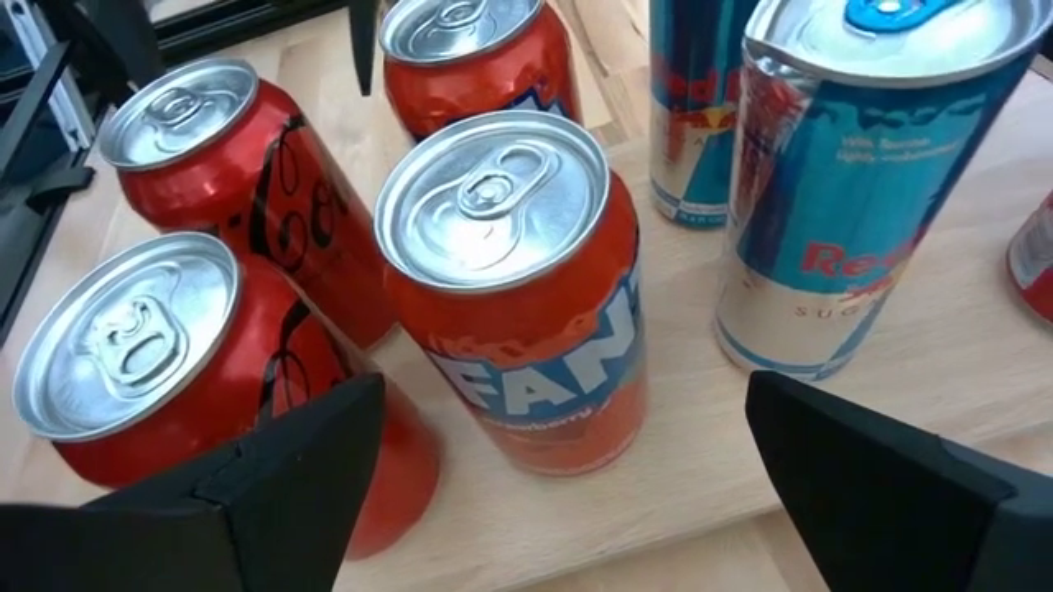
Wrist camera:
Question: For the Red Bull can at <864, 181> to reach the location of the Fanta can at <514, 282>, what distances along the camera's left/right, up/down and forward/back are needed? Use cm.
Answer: 7.7 centimeters left / 2.2 centimeters down / 0.5 centimeters back.

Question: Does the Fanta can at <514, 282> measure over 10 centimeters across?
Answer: No.

